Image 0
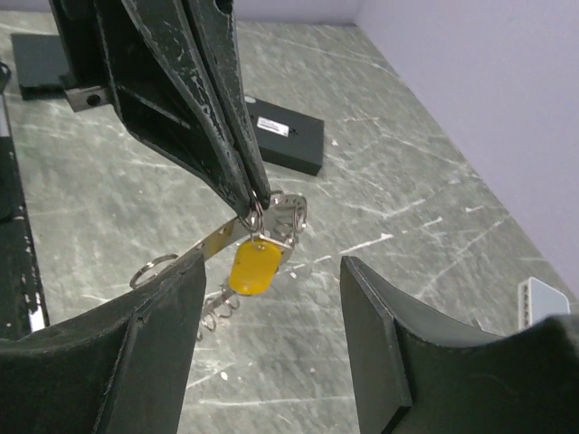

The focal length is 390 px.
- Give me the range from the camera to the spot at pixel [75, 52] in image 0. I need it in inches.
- The camera depth at the spot at pixel [75, 52] in image 0 is 6.5 inches.
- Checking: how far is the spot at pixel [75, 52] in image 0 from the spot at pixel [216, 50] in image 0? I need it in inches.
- The segment joining the spot at pixel [75, 52] in image 0 and the spot at pixel [216, 50] in image 0 has a length of 2.7 inches.
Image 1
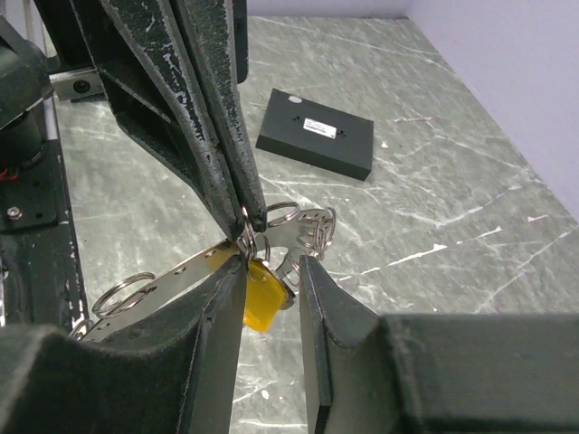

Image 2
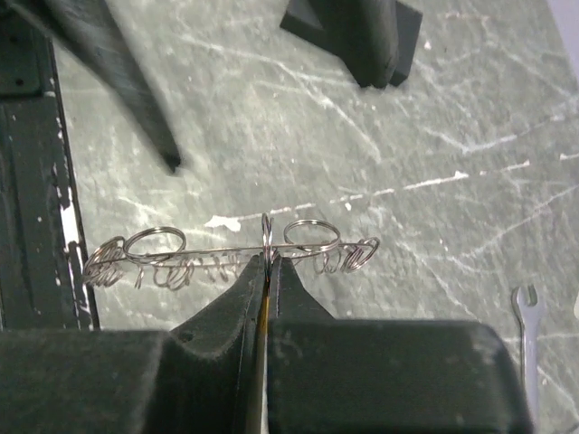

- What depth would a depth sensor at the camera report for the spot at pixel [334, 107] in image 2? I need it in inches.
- The camera sees the spot at pixel [334, 107] in image 2 at a depth of 17.4 inches.
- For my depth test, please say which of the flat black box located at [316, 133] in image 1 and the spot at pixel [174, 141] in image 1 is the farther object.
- Between the flat black box located at [316, 133] in image 1 and the spot at pixel [174, 141] in image 1, the more distant from the lens is the flat black box located at [316, 133] in image 1.
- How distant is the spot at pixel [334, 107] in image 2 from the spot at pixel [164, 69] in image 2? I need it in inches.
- From the spot at pixel [164, 69] in image 2 to the spot at pixel [334, 107] in image 2 it is 7.3 inches.
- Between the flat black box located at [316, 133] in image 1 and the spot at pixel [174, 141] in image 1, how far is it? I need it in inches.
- The distance separating the spot at pixel [174, 141] in image 1 and the flat black box located at [316, 133] in image 1 is roughly 16.1 inches.
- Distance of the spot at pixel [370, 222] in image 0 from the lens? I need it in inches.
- The spot at pixel [370, 222] in image 0 sits 22.3 inches from the camera.
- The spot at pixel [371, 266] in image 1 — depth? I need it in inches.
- The spot at pixel [371, 266] in image 1 lies at roughly 18.7 inches from the camera.
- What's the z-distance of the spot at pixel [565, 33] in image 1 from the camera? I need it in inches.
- The range from the camera to the spot at pixel [565, 33] in image 1 is 23.4 inches.
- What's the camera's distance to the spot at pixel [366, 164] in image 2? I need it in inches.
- The distance between the lens and the spot at pixel [366, 164] in image 2 is 17.3 inches.
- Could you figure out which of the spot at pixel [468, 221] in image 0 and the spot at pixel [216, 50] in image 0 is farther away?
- Of the spot at pixel [468, 221] in image 0 and the spot at pixel [216, 50] in image 0, the one with the larger depth is the spot at pixel [468, 221] in image 0.
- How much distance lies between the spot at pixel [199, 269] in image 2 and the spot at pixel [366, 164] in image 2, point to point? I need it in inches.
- distance from the spot at pixel [199, 269] in image 2 to the spot at pixel [366, 164] in image 2 is roughly 8.5 inches
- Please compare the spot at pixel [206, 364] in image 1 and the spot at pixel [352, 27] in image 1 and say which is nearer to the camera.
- Looking at the spot at pixel [206, 364] in image 1 and the spot at pixel [352, 27] in image 1, what sits nearer the lens is the spot at pixel [206, 364] in image 1.
